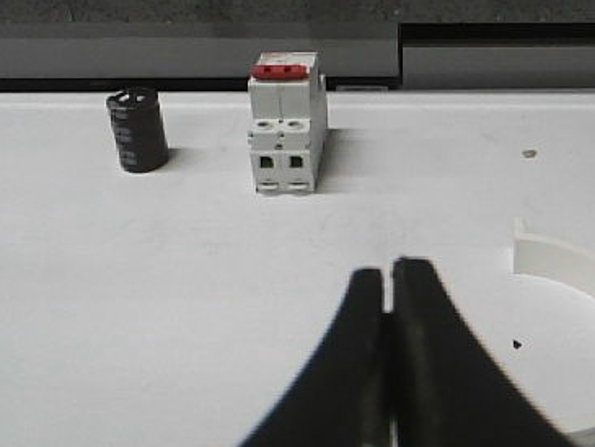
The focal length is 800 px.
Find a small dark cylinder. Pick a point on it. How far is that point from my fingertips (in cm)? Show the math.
Where the fingertips would meet: pixel (404, 327), depth: about 11.7 cm
Small dark cylinder: pixel (134, 110), depth: about 48.3 cm
Forward = object depth - fingertip depth = 48.3 - 11.7 = 36.6 cm
Right of the fingertips: about -15.3 cm
Down from the fingertips: about -3.0 cm
Total distance = sqrt(forward^2 + right^2 + down^2) = sqrt(36.6^2 + (-15.3)^2 + (-3.0)^2) = 39.8 cm
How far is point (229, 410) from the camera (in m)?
0.332
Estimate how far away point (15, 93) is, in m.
0.604
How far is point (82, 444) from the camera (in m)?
0.319
